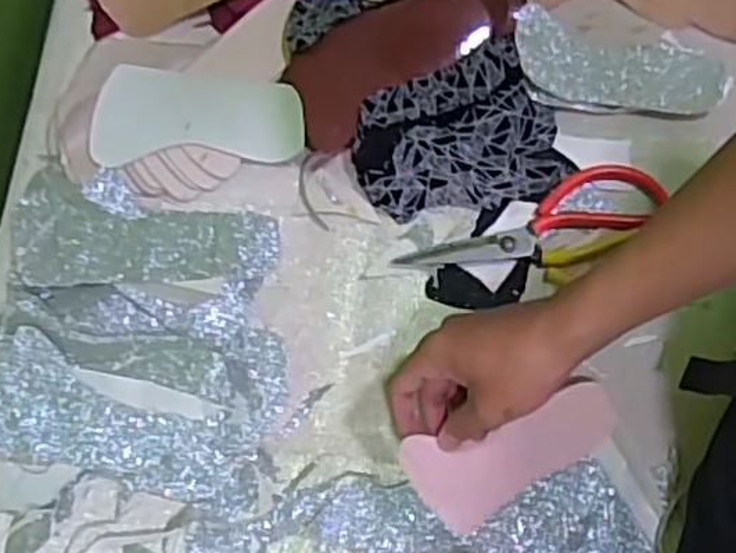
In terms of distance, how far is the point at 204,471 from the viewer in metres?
0.61

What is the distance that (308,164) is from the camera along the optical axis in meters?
0.68

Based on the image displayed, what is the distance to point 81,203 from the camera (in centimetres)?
66.9

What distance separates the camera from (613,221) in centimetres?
64.4

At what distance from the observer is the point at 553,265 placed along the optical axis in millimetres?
638

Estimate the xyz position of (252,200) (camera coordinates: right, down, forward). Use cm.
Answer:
(-8.6, -5.7, 67.2)

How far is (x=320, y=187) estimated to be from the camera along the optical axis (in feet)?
2.20

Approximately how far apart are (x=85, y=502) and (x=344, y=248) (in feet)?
0.85

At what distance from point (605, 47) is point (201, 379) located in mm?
413

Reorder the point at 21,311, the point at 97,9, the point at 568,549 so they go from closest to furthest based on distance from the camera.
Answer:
1. the point at 568,549
2. the point at 21,311
3. the point at 97,9

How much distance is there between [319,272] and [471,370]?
18.8 centimetres

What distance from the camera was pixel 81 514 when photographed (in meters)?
0.61

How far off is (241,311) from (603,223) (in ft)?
0.93

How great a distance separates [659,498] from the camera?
58.3 cm

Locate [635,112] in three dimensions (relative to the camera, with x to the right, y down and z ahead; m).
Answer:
(0.214, -0.131, 0.671)

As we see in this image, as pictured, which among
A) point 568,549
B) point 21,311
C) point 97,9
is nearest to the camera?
point 568,549

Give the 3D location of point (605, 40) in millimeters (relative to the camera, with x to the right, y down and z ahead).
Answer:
(198, -195, 706)

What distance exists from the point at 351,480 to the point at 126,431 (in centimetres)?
16.0

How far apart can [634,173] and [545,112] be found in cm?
8.5

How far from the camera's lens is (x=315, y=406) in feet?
2.03

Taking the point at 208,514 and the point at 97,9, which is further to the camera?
the point at 97,9

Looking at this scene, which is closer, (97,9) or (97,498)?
(97,498)

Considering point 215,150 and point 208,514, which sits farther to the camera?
point 215,150
